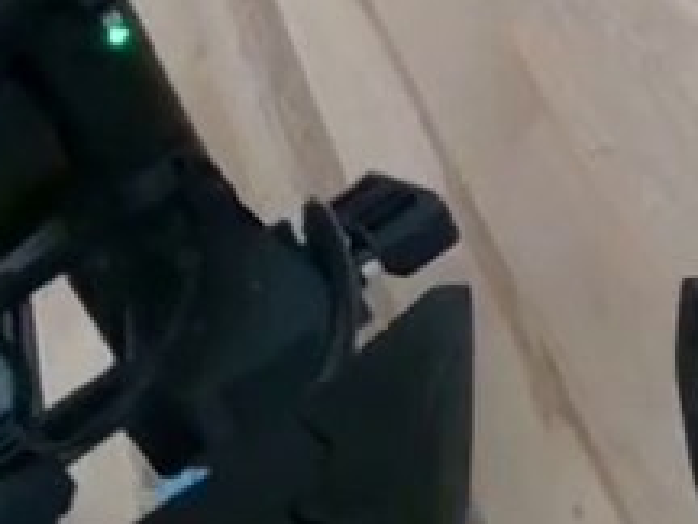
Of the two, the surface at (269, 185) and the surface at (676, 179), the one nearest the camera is the surface at (676, 179).
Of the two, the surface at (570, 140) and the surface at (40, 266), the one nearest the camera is the surface at (40, 266).
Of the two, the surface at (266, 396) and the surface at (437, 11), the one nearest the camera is the surface at (266, 396).
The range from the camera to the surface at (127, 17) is 321 millimetres.
